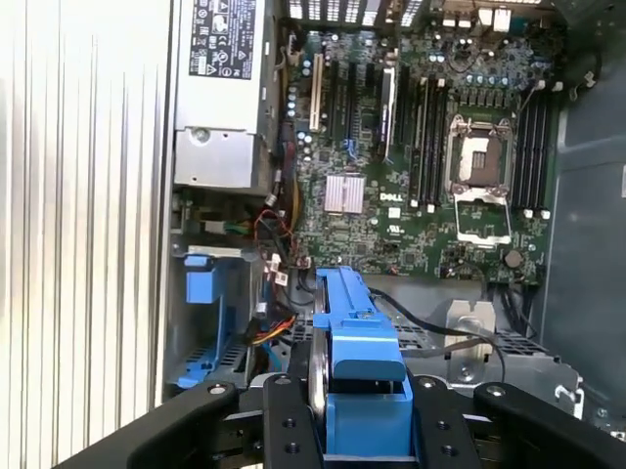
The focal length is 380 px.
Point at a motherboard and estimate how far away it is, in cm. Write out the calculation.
Position in the image: (426, 131)
Endpoints: (417, 275), (426, 25)
Size in the image = √((426 − 417)² + (275 − 25)²) = 250 px
Actual size ≈ 29.3 cm
Distance from the camera = focal length × actual size ÷ size in the image = 380 × 29.3 ÷ 250 = 44.5 cm
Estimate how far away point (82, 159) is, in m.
0.475
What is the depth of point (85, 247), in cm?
48.1
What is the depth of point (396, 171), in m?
0.453
